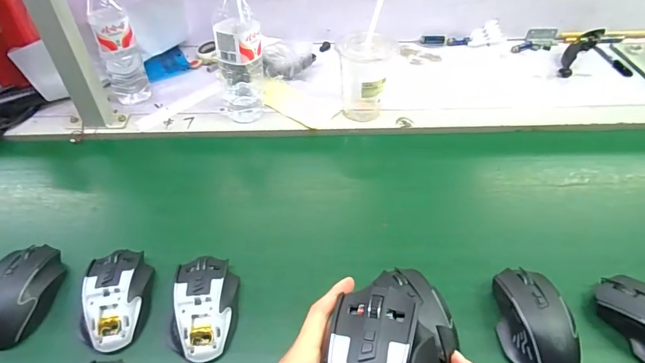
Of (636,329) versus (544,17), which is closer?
(636,329)

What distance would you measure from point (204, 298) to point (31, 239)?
0.913ft

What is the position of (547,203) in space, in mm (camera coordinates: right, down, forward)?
(301, 28, 586)

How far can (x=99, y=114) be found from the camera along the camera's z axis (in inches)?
25.72

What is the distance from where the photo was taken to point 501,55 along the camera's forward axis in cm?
85.2

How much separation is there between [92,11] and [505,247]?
0.670m

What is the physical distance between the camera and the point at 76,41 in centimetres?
57.6

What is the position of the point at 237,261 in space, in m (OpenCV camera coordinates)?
(-0.109, 0.101, 0.527)

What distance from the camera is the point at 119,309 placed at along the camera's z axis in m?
0.435

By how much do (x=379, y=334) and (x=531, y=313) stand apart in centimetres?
23.0

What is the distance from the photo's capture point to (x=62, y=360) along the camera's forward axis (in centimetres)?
46.2

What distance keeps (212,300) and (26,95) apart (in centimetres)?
53.4

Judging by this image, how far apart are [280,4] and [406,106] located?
33.8cm

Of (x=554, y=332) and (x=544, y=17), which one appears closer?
(x=554, y=332)

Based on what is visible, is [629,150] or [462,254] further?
[629,150]

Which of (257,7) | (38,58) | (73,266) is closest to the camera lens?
(73,266)

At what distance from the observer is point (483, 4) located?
2.711ft

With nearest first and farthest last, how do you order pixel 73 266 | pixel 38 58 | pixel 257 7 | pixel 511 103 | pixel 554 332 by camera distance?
1. pixel 554 332
2. pixel 73 266
3. pixel 38 58
4. pixel 511 103
5. pixel 257 7

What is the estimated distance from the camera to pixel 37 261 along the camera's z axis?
0.466 m

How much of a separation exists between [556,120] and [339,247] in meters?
0.429

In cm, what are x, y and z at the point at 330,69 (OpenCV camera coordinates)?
(1.2, -21.5, 79.8)

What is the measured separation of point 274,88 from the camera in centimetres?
74.6

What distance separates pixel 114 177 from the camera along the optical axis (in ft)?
2.438
